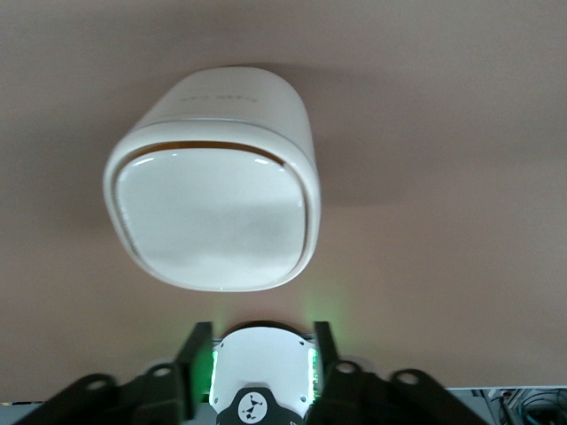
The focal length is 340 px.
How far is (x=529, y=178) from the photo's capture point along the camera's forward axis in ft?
1.140

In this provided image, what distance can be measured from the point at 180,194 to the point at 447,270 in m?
0.371

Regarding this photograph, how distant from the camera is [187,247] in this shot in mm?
221

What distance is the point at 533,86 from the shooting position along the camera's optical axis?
0.289 meters

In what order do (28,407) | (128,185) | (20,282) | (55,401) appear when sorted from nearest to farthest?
(55,401) → (128,185) → (20,282) → (28,407)

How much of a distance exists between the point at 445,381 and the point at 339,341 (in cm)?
25.2

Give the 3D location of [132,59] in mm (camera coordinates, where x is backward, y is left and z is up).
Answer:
(-279, 128, 127)

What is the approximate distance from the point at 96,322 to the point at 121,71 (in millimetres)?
410

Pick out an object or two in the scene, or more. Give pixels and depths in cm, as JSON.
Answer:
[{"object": "flat lid", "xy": [213, 217], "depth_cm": 20.5}, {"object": "thin dark slit", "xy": [208, 146], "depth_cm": 17.8}]

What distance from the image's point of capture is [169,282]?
0.803 feet

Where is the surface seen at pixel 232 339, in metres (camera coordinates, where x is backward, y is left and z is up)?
(-0.511, 0.082, -0.190)

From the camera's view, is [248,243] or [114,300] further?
[114,300]

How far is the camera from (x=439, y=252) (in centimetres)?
41.7

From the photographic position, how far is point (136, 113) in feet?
1.013

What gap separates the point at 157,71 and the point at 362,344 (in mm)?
488

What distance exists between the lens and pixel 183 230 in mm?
212

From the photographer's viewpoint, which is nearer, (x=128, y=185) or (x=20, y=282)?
(x=128, y=185)

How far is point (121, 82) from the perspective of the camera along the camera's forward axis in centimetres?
29.1
